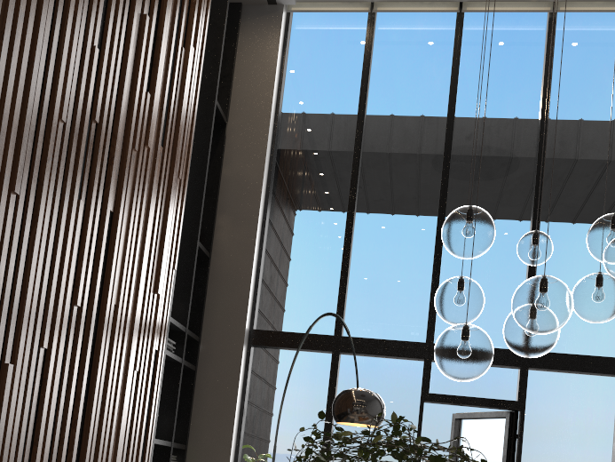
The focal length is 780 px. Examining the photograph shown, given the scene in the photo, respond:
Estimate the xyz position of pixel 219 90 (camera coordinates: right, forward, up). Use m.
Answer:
(-0.87, 8.06, 1.35)

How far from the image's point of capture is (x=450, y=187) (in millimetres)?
7747

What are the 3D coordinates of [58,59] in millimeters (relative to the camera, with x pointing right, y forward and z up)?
(-1261, 4135, 849)

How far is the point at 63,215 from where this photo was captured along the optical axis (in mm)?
4159

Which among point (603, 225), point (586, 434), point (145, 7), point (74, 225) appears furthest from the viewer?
point (586, 434)

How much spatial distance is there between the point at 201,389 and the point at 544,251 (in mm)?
4209

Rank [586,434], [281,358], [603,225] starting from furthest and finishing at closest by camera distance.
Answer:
1. [281,358]
2. [586,434]
3. [603,225]

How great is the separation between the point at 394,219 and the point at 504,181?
108cm

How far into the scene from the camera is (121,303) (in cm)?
492

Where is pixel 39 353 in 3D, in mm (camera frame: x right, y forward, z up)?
(-1383, 3921, -615)

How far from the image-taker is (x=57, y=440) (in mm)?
4087

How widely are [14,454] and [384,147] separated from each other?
205 inches

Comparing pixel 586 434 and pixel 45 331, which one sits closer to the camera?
pixel 45 331

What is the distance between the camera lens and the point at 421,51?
27.0 feet

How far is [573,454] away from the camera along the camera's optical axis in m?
6.79

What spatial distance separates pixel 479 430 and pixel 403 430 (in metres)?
6.38

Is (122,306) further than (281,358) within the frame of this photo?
No

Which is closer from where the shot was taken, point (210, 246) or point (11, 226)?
point (11, 226)

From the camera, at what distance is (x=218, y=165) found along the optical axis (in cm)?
781

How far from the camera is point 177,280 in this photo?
7018mm

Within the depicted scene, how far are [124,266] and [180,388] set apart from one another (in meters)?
2.49

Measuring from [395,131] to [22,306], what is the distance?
16.4 ft

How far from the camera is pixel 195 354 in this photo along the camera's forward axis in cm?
723
